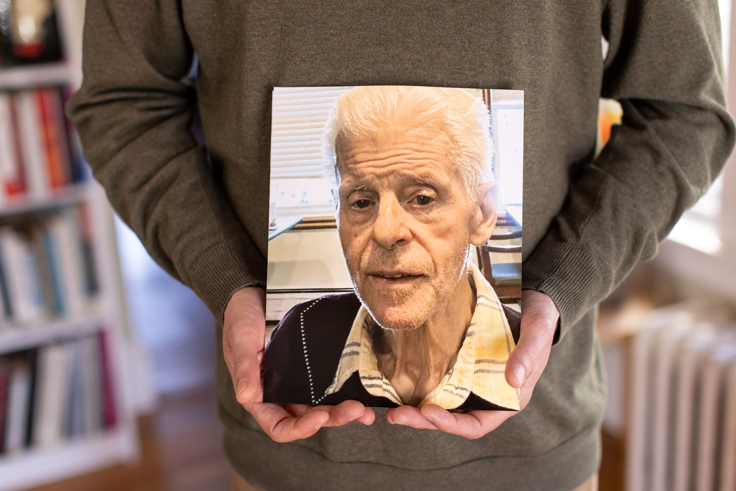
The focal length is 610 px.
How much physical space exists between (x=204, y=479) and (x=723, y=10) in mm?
1988

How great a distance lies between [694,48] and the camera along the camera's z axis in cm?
72

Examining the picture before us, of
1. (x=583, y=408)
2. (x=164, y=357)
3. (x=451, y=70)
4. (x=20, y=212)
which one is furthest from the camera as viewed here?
(x=164, y=357)

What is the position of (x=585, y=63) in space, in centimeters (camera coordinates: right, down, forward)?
(26, -22, 73)

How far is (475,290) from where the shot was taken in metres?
0.67

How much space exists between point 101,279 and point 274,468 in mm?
1358

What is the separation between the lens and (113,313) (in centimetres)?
198

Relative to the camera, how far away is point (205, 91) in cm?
81

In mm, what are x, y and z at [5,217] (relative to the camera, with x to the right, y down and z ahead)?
(-1116, -86, 1868)

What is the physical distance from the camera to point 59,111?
1.78m

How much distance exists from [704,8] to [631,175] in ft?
0.71

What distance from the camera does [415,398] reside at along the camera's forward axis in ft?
2.19

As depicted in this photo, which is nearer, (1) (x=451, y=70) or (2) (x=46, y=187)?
(1) (x=451, y=70)

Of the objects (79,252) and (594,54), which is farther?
(79,252)

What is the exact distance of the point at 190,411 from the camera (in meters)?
2.29

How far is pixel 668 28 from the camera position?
72cm

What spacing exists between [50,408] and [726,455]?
188 centimetres

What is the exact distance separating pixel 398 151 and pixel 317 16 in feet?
0.60

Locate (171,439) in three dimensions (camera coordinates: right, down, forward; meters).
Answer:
(-0.70, 0.69, 2.15)

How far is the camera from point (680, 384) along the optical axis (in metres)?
1.45

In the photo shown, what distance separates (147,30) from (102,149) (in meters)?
0.17

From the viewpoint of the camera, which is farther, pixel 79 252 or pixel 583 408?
pixel 79 252

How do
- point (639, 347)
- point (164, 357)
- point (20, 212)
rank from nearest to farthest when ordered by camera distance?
point (639, 347), point (20, 212), point (164, 357)
